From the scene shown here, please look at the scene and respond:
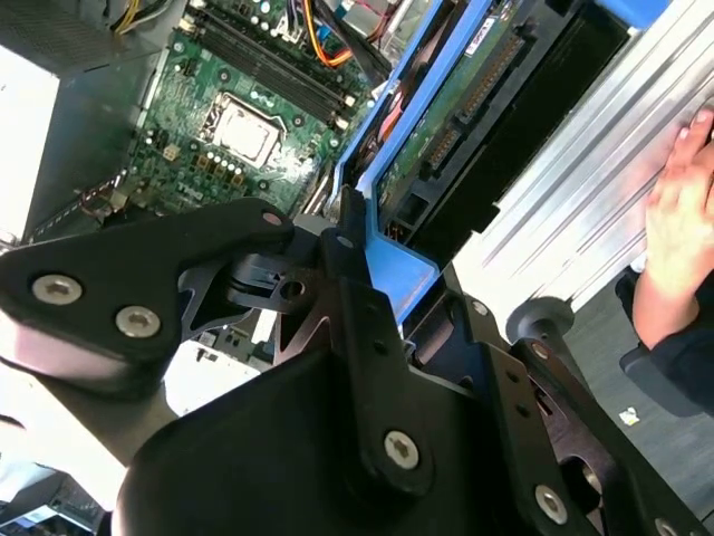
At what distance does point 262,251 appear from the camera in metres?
0.104

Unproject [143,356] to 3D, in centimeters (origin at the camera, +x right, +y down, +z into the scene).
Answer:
(-3.1, 1.4, 6.5)

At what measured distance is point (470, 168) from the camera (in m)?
0.122

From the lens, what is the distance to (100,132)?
14.14 inches

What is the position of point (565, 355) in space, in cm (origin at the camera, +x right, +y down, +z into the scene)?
(23.1, 10.1, 48.5)

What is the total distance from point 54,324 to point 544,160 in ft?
1.498

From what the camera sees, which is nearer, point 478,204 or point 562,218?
point 478,204

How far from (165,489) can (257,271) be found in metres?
0.059

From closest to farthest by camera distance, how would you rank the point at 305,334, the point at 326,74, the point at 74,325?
1. the point at 74,325
2. the point at 305,334
3. the point at 326,74

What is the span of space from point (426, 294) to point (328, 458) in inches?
3.09

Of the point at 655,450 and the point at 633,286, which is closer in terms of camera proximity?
the point at 633,286

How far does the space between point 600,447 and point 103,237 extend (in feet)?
0.363

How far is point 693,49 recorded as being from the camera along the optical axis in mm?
383

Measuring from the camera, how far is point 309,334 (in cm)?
10.1

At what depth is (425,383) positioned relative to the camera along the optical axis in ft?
0.300

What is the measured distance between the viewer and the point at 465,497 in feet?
0.234

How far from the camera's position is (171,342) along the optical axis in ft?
0.229

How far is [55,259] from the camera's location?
0.071 metres

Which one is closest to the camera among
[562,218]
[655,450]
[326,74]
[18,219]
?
[18,219]

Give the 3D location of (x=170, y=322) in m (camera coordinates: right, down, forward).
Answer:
(-0.030, 0.009, 0.072)

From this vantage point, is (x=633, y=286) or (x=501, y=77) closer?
(x=501, y=77)

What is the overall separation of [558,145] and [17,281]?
458 millimetres

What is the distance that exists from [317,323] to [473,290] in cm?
45.0
